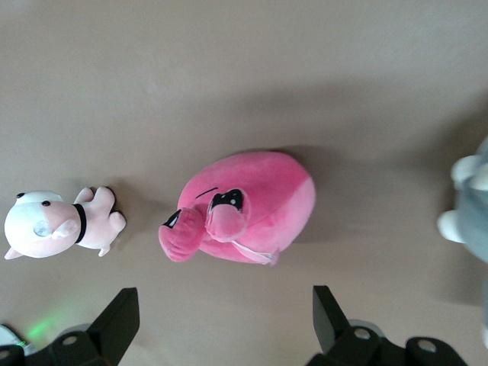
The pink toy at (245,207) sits 12.6 cm from the gripper's fingertips.
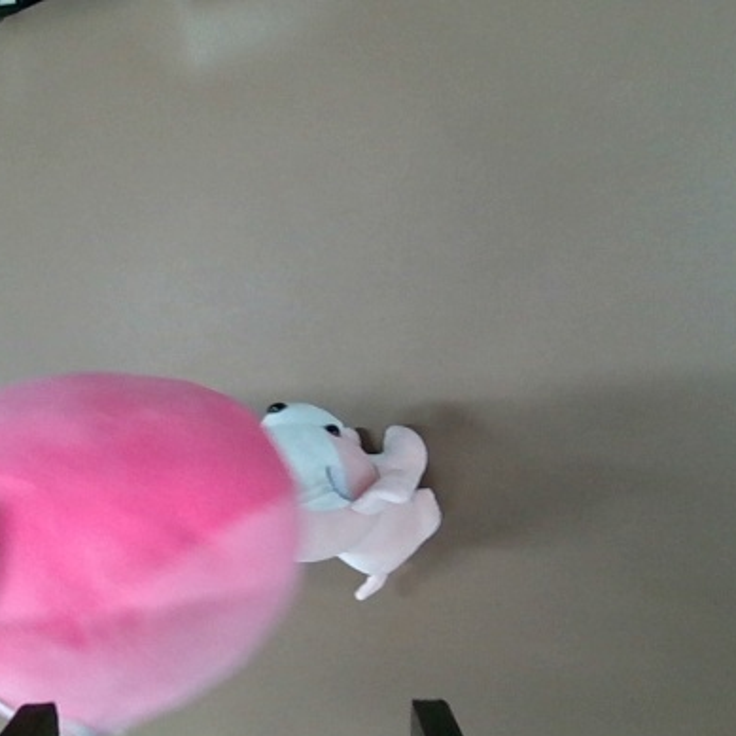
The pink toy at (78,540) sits 14.0 cm from the gripper's fingertips.
